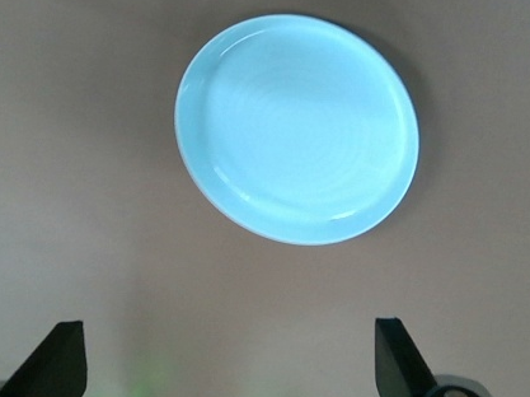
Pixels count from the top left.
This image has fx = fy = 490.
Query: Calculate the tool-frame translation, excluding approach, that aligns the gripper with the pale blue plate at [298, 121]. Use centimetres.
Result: right by 4 cm, up by 6 cm
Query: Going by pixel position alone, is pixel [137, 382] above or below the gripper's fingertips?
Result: below
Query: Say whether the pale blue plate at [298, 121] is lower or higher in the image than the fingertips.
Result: higher
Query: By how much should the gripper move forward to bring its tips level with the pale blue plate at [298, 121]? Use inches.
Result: approx. 8 in
